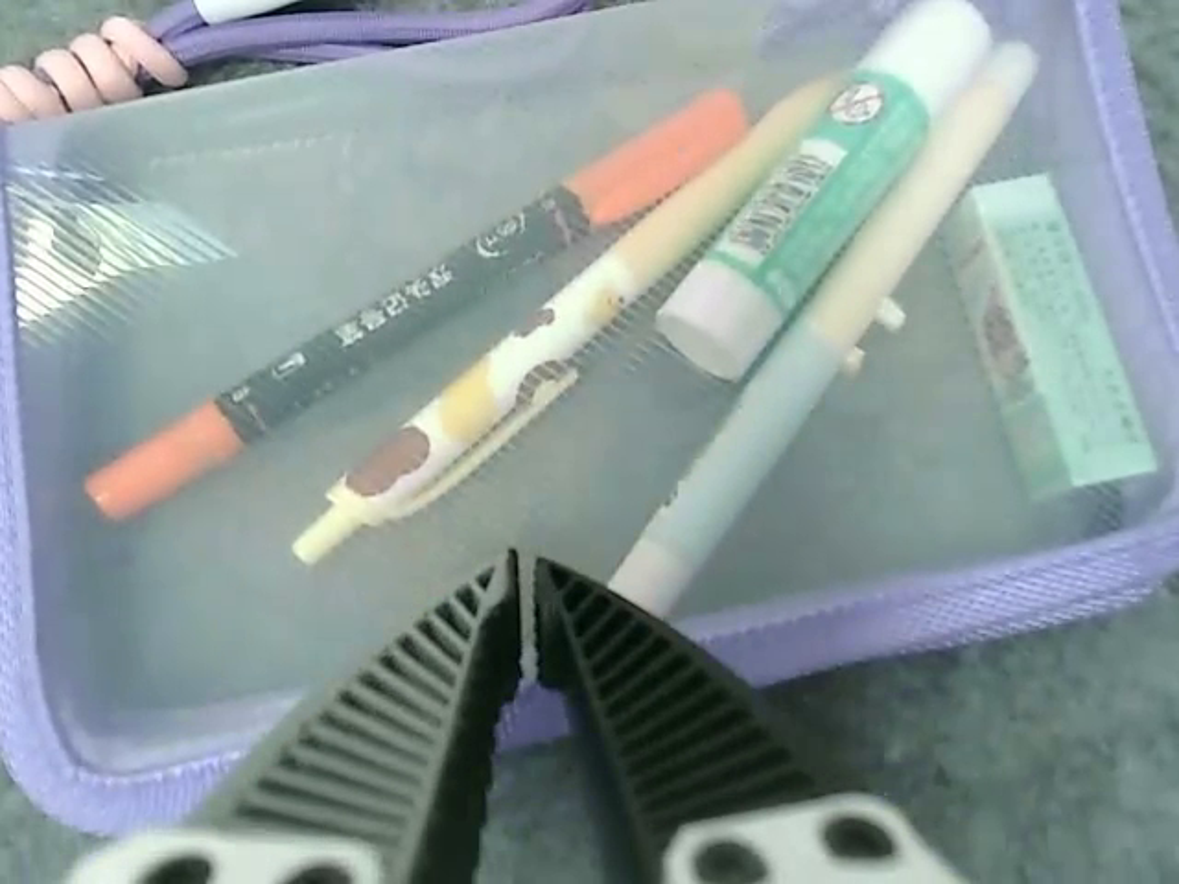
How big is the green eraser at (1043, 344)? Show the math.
Actual size ≈ 6.5 cm
Opposite edges: (986, 185), (1094, 483)
Apparent size = √((1094 − 986)² + (483 − 185)²) = 317 px
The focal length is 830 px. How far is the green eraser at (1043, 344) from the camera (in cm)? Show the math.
Distance from the camera = focal length × actual size ÷ apparent size = 830 × 6.5 ÷ 317 = 17.0 cm
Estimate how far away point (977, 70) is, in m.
0.177
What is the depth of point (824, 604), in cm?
14.9
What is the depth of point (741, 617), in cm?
15.0
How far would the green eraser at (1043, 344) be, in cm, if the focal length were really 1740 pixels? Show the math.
Distance from the camera = focal length × actual size ÷ apparent size = 1740 × 6.5 ÷ 317 = 35.7 cm
